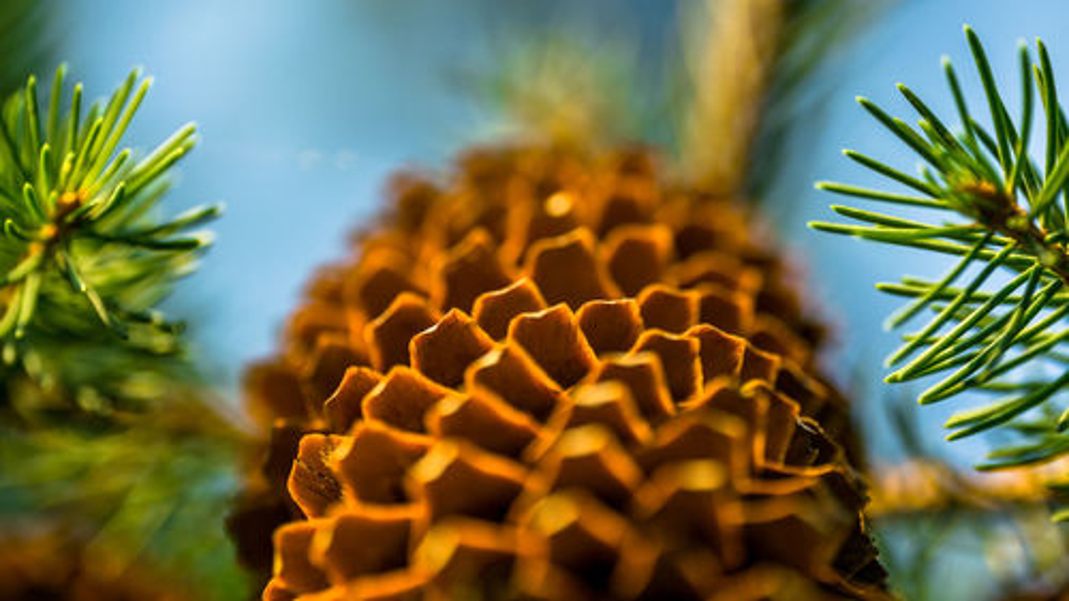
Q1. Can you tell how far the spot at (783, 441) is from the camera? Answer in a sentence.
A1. I'd say 13 cm.

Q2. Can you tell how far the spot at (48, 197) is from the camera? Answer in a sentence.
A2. I'd say 14 cm.

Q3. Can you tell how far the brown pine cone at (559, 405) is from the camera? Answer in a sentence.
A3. I'd say 13 cm.

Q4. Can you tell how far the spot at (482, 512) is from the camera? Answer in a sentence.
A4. I'd say 12 cm.

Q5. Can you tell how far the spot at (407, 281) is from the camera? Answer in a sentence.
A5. I'd say 16 cm.

